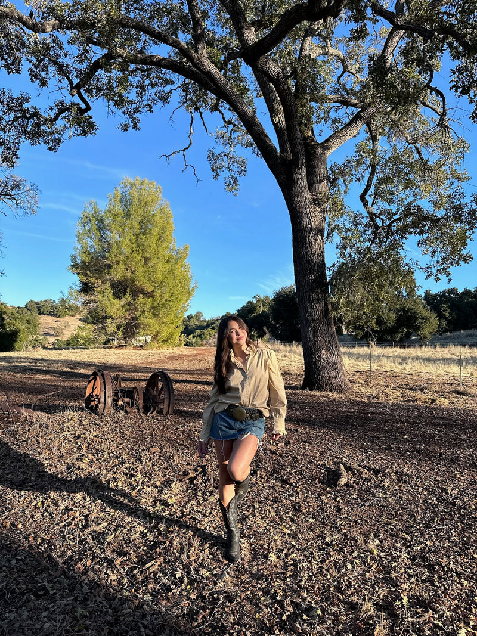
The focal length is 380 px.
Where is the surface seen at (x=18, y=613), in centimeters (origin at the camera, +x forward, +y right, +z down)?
(211, -123, 165)

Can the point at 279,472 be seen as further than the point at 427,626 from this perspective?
Yes

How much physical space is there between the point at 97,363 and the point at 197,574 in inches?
572

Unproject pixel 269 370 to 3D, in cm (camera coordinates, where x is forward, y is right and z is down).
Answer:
(271, 22, 38)

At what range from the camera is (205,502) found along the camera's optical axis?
3.34 metres

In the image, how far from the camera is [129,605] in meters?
2.16

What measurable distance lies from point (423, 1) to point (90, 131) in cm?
826

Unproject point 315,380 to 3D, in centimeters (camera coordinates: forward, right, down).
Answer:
(838, 171, 140)

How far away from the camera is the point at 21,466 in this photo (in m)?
4.07

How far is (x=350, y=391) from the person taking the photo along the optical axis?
27.4 feet

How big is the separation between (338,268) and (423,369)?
7435mm

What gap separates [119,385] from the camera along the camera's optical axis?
6676mm

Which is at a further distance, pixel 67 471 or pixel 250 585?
pixel 67 471

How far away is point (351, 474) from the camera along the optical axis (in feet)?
12.7

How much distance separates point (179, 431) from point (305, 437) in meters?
1.73

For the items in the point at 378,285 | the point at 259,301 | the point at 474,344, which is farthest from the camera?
the point at 259,301

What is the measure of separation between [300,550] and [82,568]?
148 cm

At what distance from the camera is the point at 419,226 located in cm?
849

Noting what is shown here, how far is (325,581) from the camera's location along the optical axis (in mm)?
2359

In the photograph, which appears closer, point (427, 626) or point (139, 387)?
point (427, 626)

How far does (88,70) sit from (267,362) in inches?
381

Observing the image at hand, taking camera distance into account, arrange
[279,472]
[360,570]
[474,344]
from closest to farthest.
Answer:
[360,570]
[279,472]
[474,344]

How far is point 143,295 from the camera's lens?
77.6 feet
